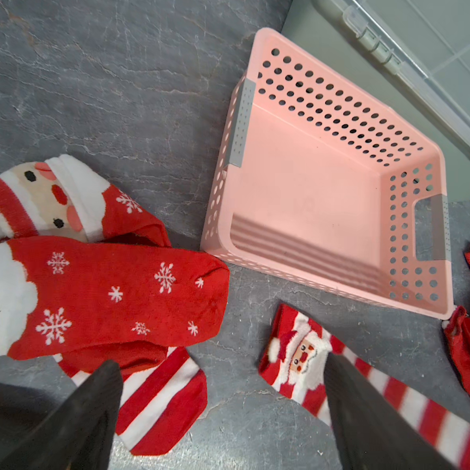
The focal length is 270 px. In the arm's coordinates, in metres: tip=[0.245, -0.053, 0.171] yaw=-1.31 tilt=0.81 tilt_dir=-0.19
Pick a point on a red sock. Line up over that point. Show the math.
Red sock: at (66, 294)
Going straight down, the gripper lands at: (151, 331)
Offset right in the image ≈ -0.063 m
Offset up in the image ≈ 0.027 m
Image right, in the arm's axes = (cos(yaw), sin(yaw)) = (cos(-1.31), sin(-1.31)) = (0.258, -0.966)
Image up, in the arm's axes = (-sin(yaw), cos(yaw)) = (0.966, 0.258)
Move = offset right × image right + offset up × image up = -0.063 × (0.258, -0.966) + 0.027 × (0.966, 0.258) = (0.010, 0.068) m
New position = tip + move = (0.245, -0.053) + (0.010, 0.068) = (0.255, 0.015) m
Length of the move = √(0.010² + 0.068²) = 0.069 m
Lined up before the move (within 0.02 m)? 0.069 ≥ 0.02, so no
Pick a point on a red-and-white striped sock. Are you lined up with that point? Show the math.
Red-and-white striped sock: at (163, 398)
Going straight down, the gripper lands at: (151, 331)
Offset right in the image ≈ 0.018 m
Offset up in the image ≈ -0.054 m
Image right, in the arm's axes = (cos(yaw), sin(yaw)) = (cos(-1.31), sin(-1.31)) = (0.258, -0.966)
Image up, in the arm's axes = (-sin(yaw), cos(yaw)) = (0.966, 0.258)
Move = offset right × image right + offset up × image up = 0.018 × (0.258, -0.966) + (-0.054) × (0.966, 0.258) = (-0.048, -0.031) m
New position = tip + move = (0.245, -0.053) + (-0.048, -0.031) = (0.197, -0.084) m
Length of the move = √((-0.048)² + (-0.031)²) = 0.057 m
Lined up (within 0.02 m)? 0.057 ≥ 0.02, so no
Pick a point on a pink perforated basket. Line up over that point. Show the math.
Pink perforated basket: at (326, 169)
Going straight down, the gripper lands at: (151, 331)
Offset right in the image ≈ 0.228 m
Offset up in the image ≈ 0.183 m
Image right, in the arm's axes = (cos(yaw), sin(yaw)) = (cos(-1.31), sin(-1.31)) = (0.258, -0.966)
Image up, in the arm's axes = (-sin(yaw), cos(yaw)) = (0.966, 0.258)
Move = offset right × image right + offset up × image up = 0.228 × (0.258, -0.966) + 0.183 × (0.966, 0.258) = (0.236, -0.173) m
New position = tip + move = (0.245, -0.053) + (0.236, -0.173) = (0.481, -0.226) m
Length of the move = √(0.236² + (-0.173)²) = 0.293 m
Lined up before the move (within 0.02 m)? 0.293 ≥ 0.02, so no
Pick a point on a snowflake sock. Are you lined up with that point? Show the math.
Snowflake sock: at (53, 197)
Going straight down, the gripper lands at: (151, 331)
Offset right in the image ≈ -0.081 m
Offset up in the image ≈ 0.094 m
Image right, in the arm's axes = (cos(yaw), sin(yaw)) = (cos(-1.31), sin(-1.31)) = (0.258, -0.966)
Image up, in the arm's axes = (-sin(yaw), cos(yaw)) = (0.966, 0.258)
Move = offset right × image right + offset up × image up = -0.081 × (0.258, -0.966) + 0.094 × (0.966, 0.258) = (0.070, 0.102) m
New position = tip + move = (0.245, -0.053) + (0.070, 0.102) = (0.315, 0.049) m
Length of the move = √(0.070² + 0.102²) = 0.124 m
Lined up (within 0.02 m)? 0.124 ≥ 0.02, so no
